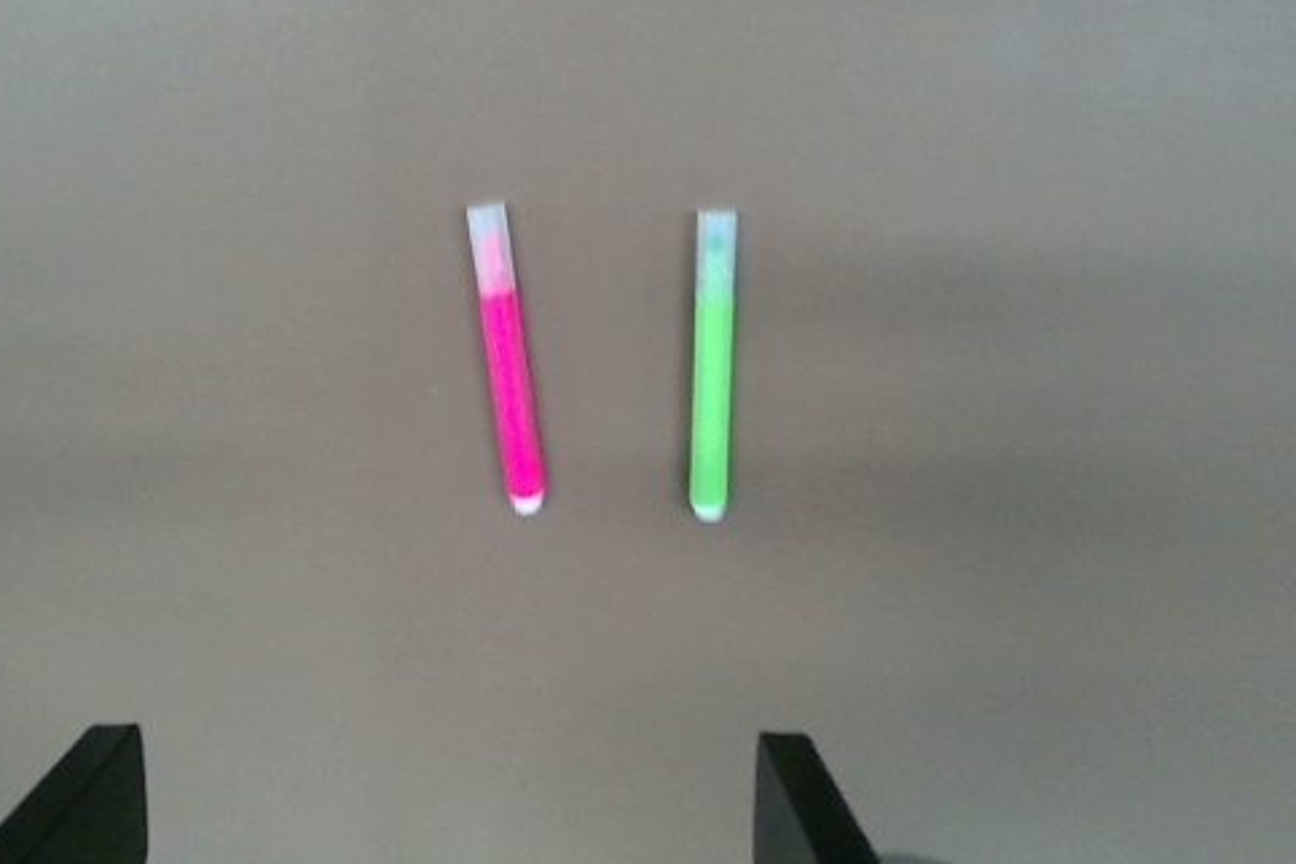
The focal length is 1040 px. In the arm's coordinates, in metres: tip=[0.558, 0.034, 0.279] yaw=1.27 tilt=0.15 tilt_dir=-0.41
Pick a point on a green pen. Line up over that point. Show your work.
Green pen: at (717, 226)
Going straight down, the gripper lands at: (507, 347)
Offset right in the picture ≈ 0.085 m
Offset up in the picture ≈ 0.048 m
Picture right, in the arm's axes = (cos(yaw), sin(yaw)) = (cos(1.27), sin(1.27)) = (0.296, 0.955)
Picture up, in the arm's axes = (-sin(yaw), cos(yaw)) = (-0.955, 0.296)
Move = offset right × picture right + offset up × picture up = 0.085 × (0.296, 0.955) + 0.048 × (-0.955, 0.296) = (-0.021, 0.095) m
Target = tip + move = (0.558, 0.034) + (-0.021, 0.095) = (0.537, 0.129) m
Distance to move = √((-0.021)² + 0.095²) = 0.097 m
Already lined up (within 0.02 m)? 0.097 ≥ 0.02, so no
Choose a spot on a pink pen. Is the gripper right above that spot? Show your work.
Pink pen: at (489, 234)
Going straight down, the gripper lands at: (507, 347)
Offset right in the picture ≈ -0.007 m
Offset up in the picture ≈ 0.046 m
Picture right, in the arm's axes = (cos(yaw), sin(yaw)) = (cos(1.27), sin(1.27)) = (0.296, 0.955)
Picture up, in the arm's axes = (-sin(yaw), cos(yaw)) = (-0.955, 0.296)
Move = offset right × picture right + offset up × picture up = -0.007 × (0.296, 0.955) + 0.046 × (-0.955, 0.296) = (-0.046, 0.007) m
Target = tip + move = (0.558, 0.034) + (-0.046, 0.007) = (0.512, 0.041) m
Distance to move = √((-0.046)² + 0.007²) = 0.047 m
Lined up (within 0.02 m)? 0.047 ≥ 0.02, so no
